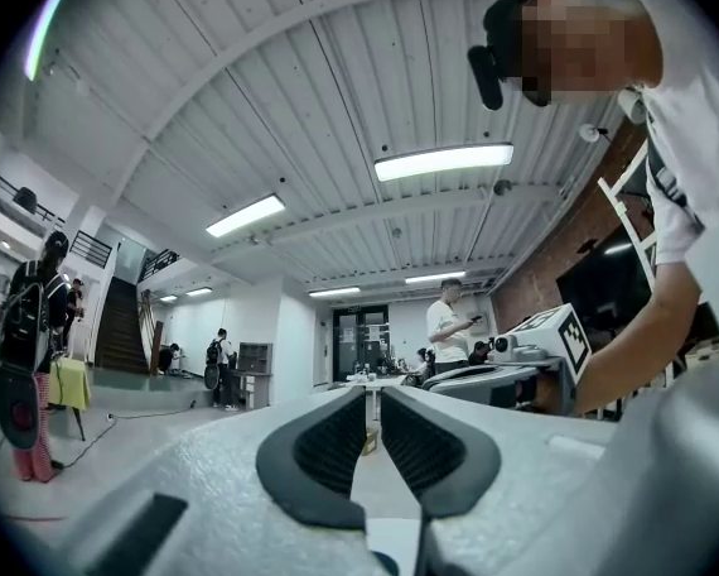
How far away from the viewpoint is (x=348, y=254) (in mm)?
3686

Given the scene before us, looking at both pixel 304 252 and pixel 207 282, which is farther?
pixel 207 282

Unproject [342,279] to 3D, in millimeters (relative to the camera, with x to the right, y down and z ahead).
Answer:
(-420, -203, 4676)

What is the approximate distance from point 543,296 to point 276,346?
202.45 inches

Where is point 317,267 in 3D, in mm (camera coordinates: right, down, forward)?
(-927, -459, 4139)

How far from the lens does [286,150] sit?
1670 mm

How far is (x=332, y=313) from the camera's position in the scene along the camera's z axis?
526.2 cm

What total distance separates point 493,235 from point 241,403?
6019mm

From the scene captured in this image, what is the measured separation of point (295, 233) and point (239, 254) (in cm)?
126.1

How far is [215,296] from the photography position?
4.626 metres

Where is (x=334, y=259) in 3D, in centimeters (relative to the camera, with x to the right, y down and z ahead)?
(-50.4, -58.2, 387.4)

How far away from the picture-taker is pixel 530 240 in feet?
8.999

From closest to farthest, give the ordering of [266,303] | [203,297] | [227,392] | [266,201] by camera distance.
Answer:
1. [266,201]
2. [227,392]
3. [266,303]
4. [203,297]

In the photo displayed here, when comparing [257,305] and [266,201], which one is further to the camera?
[257,305]

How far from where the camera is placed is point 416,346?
178.59 inches

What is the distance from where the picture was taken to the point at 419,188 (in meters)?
2.182

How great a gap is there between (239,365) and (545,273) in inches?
243.08

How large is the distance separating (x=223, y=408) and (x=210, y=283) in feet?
11.070

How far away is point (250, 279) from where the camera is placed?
4.283m

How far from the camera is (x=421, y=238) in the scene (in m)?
3.198

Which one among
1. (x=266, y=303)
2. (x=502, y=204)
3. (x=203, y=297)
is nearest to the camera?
(x=502, y=204)

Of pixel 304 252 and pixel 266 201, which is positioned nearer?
pixel 266 201

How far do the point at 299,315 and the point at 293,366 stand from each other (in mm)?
1227
